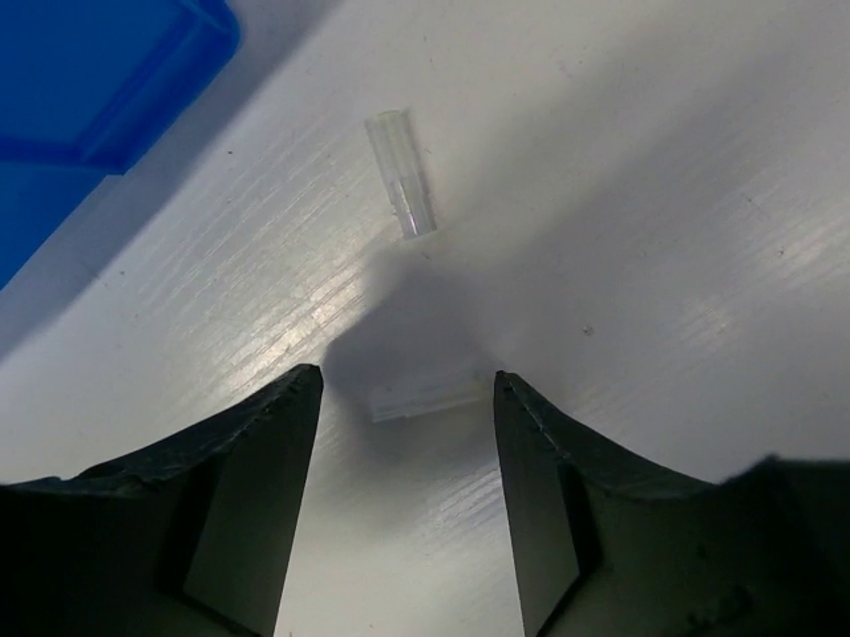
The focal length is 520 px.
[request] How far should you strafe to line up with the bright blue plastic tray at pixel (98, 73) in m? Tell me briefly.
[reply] 0.067 meters left, more or less.
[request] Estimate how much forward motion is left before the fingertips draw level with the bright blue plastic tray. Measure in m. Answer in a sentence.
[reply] That'd be 0.033 meters.
